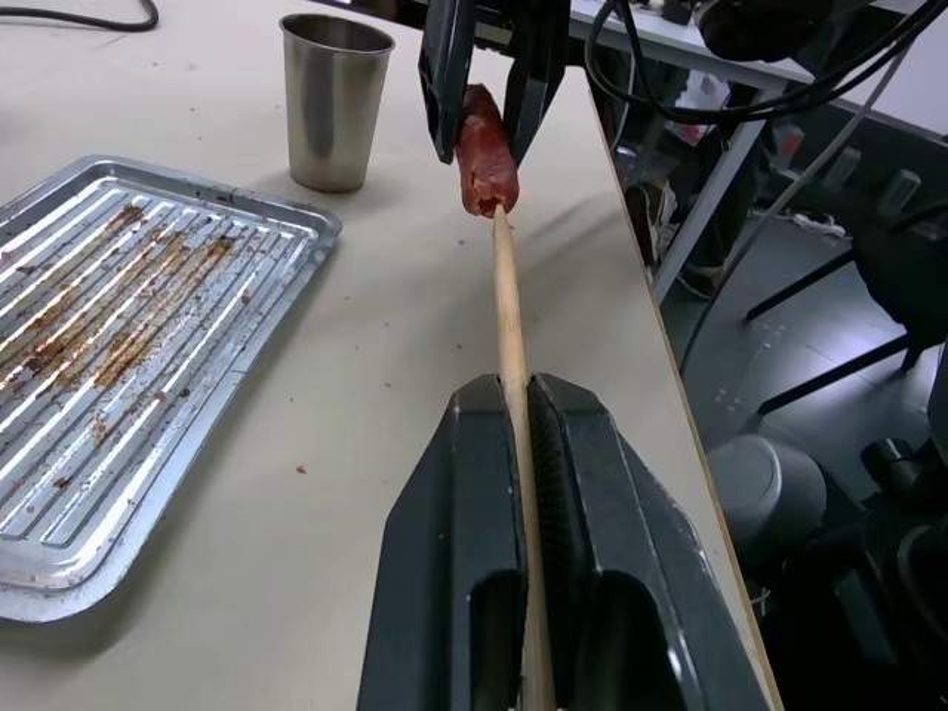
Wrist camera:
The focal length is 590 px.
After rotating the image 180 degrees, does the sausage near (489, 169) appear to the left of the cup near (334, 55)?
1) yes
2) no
1)
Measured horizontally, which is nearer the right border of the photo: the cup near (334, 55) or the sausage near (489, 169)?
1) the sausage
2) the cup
1)
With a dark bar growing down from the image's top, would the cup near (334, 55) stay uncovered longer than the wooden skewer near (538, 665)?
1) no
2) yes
1)
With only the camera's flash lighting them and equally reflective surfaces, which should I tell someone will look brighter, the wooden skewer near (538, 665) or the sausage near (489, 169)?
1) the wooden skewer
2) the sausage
1)
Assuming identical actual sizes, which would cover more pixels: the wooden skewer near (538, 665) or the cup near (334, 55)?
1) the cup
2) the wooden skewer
2)
